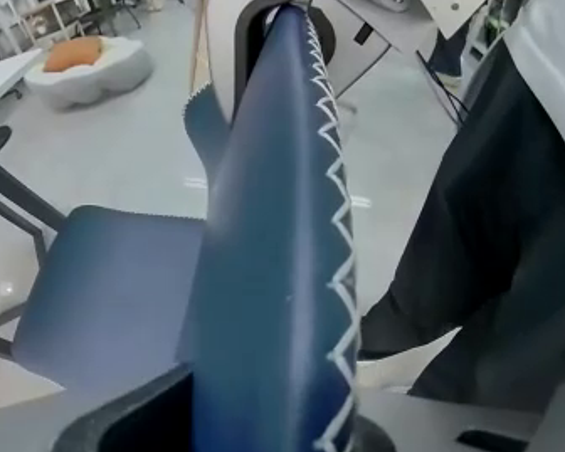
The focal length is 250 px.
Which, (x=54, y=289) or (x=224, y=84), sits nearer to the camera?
(x=224, y=84)

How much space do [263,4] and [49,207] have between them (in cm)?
74.1

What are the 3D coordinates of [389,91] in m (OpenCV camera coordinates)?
(0.803, -0.956, 1.749)

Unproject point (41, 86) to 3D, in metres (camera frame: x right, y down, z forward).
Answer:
(-1.437, -0.933, 1.016)

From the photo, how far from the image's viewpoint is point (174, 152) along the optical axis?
1.18 metres

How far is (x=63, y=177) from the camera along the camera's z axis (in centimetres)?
101.9

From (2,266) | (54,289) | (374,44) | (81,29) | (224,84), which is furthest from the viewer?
(81,29)

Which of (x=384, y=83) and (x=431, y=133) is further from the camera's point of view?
(x=384, y=83)

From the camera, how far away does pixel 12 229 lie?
802 mm

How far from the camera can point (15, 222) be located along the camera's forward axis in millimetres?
652

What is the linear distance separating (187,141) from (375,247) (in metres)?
1.04

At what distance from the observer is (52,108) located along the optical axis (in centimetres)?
128.1

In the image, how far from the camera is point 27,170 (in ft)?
3.31

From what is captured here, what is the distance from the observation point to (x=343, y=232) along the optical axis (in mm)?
86

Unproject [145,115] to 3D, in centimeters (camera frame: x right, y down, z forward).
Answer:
(-79.5, -69.5, 131.8)

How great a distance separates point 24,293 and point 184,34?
2.57m

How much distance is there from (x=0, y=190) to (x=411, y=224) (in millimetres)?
1468

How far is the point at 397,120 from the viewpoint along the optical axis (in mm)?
1562

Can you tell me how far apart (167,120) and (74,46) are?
101.5cm

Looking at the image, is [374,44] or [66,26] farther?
[66,26]

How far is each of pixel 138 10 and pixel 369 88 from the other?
10.778 ft

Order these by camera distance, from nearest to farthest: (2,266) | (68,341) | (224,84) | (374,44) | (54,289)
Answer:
(374,44) < (224,84) < (68,341) < (54,289) < (2,266)

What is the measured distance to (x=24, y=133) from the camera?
1160 mm
